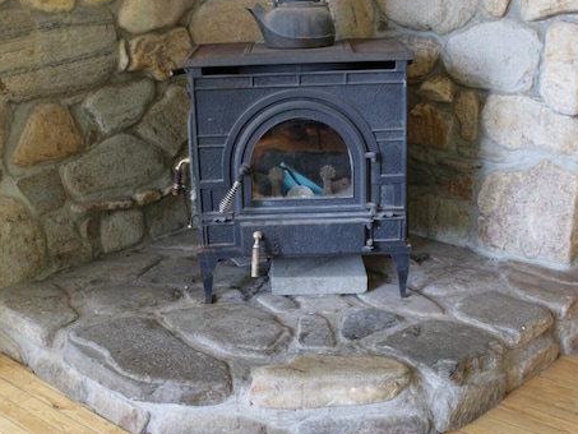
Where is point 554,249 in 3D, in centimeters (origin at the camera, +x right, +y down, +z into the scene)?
(82, 10, 258)

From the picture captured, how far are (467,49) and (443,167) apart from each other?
0.40 m

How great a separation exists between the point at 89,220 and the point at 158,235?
0.29 m

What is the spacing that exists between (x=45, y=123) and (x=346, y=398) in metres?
1.26

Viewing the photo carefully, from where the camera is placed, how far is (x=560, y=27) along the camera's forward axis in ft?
7.94

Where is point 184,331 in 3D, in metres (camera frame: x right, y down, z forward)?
(-0.28, 0.31, 2.27)

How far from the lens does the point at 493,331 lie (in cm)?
225

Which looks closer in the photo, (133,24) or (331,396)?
(331,396)

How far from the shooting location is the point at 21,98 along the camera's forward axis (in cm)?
249

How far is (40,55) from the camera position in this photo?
98.5 inches

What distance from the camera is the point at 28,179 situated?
2558 millimetres

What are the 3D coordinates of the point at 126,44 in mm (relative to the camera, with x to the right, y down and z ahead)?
(-530, -565, 2723)

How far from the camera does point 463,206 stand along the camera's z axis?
2.78 m

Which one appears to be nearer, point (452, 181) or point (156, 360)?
point (156, 360)

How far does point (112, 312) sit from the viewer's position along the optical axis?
2404 mm

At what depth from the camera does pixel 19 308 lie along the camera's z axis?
2.44 m

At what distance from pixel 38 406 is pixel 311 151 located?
1020 mm

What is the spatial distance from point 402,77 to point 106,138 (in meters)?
1.04

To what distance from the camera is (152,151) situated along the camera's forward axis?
2869 mm

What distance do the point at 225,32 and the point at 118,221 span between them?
742 millimetres
